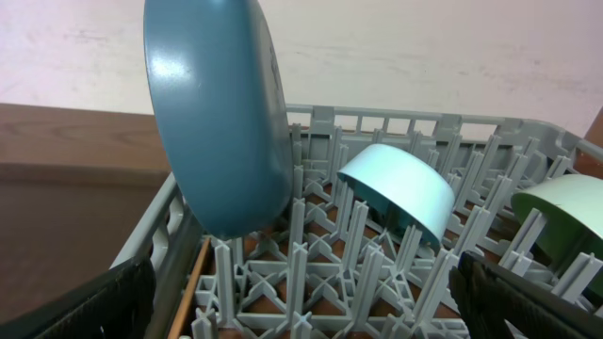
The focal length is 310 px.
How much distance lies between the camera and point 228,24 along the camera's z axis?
154 mm

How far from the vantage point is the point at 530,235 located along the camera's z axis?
0.273m

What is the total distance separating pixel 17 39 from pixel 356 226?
0.674 m

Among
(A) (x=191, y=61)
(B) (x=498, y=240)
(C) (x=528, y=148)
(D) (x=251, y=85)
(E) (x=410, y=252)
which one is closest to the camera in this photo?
(A) (x=191, y=61)

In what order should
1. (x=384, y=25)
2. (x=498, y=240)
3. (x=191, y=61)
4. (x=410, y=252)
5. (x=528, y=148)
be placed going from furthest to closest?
(x=384, y=25)
(x=528, y=148)
(x=498, y=240)
(x=410, y=252)
(x=191, y=61)

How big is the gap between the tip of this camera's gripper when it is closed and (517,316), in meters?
0.056

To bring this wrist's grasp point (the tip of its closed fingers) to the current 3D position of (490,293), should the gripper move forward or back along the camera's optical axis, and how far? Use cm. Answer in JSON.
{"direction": "back", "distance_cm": 2.1}

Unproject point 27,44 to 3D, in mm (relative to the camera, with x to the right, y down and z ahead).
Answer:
(-484, -221, 543)

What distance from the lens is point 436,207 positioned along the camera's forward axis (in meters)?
0.261

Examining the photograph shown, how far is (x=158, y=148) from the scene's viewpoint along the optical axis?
0.495 meters

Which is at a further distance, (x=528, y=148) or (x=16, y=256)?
(x=528, y=148)

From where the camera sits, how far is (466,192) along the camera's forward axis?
1.281 feet

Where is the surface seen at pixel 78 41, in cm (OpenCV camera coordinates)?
(-39.0, -22.4, 53.7)

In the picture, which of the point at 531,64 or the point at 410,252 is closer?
the point at 410,252

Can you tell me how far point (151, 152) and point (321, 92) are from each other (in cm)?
31.2

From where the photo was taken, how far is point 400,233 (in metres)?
0.345

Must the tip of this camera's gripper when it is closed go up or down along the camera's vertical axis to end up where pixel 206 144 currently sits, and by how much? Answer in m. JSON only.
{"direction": "up", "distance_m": 0.047}

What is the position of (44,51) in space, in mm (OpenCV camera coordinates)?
(-459, -211, 547)

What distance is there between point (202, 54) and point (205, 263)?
0.213 m

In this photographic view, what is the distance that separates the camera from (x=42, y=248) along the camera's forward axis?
30.5 cm

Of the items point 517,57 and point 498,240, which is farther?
point 517,57

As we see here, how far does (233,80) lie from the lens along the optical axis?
0.156 m

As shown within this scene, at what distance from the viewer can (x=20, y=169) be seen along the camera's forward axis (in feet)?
1.319

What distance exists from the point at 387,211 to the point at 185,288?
0.231 metres

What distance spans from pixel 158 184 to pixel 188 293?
0.191m

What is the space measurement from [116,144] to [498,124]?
596mm

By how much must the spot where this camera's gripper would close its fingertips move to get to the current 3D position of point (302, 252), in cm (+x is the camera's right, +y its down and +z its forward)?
(0.3, 2.3, 11.4)
